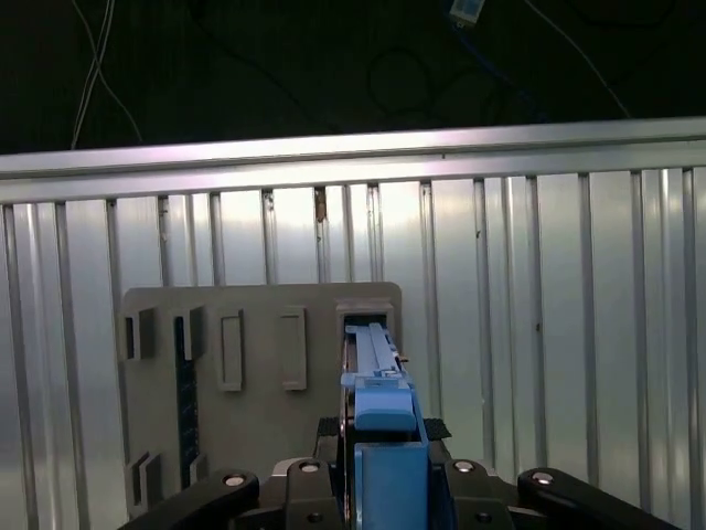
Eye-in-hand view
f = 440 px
Between the point at (x=441, y=193) and the point at (x=536, y=487), what's closest to the camera? Use a full sentence.
Weighing the point at (x=441, y=193) against the point at (x=536, y=487) for camera distance, the nearer is the point at (x=536, y=487).
Please report the distance between the lens and the point at (x=136, y=245). Use a full sentence.
In this image, the depth of the point at (x=136, y=245) is roughly 332 millimetres.
Depth-wise, which is further back, the point at (x=85, y=151) or the point at (x=543, y=485)? Use a full sentence.
As for the point at (x=85, y=151) and the point at (x=543, y=485), the farther away is the point at (x=85, y=151).
Find the distance between the point at (x=339, y=178) and the camera. Use a full sentence.
The depth of the point at (x=339, y=178) is 329 millimetres.
Can you measure the point at (x=339, y=178) to the point at (x=136, y=245)? Use a full sentence.
The straight-line distance between the point at (x=339, y=178) and the point at (x=136, y=245) is 163 millimetres.
